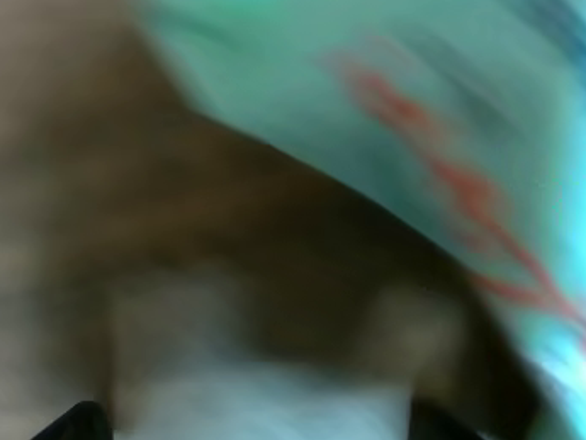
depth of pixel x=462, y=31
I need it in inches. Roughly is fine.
3

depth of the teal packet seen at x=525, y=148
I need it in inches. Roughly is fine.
3

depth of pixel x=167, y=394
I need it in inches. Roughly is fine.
4

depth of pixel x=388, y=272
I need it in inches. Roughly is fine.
3

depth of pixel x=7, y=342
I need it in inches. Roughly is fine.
4

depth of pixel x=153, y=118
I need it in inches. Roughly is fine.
3

